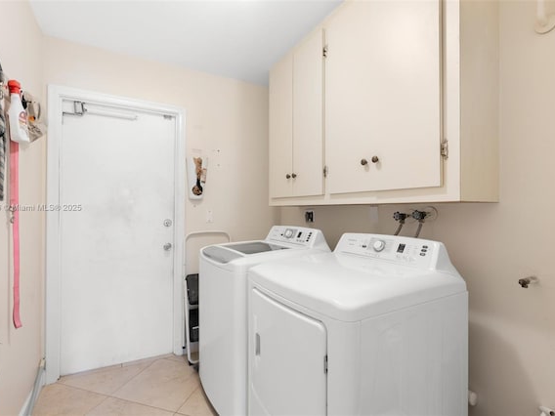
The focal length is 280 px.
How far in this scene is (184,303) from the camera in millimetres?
2276

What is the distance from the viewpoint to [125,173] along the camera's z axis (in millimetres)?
2112

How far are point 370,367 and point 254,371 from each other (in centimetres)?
61

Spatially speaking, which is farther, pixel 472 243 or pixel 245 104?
pixel 245 104

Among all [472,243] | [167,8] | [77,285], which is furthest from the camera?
[77,285]

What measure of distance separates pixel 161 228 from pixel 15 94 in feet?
4.29

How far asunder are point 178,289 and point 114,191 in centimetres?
92

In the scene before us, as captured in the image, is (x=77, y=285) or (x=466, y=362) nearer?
(x=466, y=362)

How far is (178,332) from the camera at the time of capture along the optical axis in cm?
226

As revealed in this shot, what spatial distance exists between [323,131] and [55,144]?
1837 millimetres

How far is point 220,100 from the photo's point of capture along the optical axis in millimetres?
2486

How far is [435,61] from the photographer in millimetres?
1097

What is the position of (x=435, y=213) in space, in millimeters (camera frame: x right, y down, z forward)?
(819, 28, 1475)

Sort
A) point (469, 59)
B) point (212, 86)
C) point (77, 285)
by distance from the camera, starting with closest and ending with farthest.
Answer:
point (469, 59), point (77, 285), point (212, 86)

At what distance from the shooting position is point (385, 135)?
1.30 m

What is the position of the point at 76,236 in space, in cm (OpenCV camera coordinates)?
(-146, 21, 197)

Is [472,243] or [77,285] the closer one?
[472,243]

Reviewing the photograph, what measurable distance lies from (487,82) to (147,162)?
2169 mm

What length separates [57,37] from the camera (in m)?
1.90

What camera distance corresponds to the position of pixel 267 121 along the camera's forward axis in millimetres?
2715

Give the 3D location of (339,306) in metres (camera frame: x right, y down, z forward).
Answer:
(0.18, 0.29, 0.83)

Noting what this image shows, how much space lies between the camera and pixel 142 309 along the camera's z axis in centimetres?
217

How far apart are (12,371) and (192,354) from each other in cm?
117
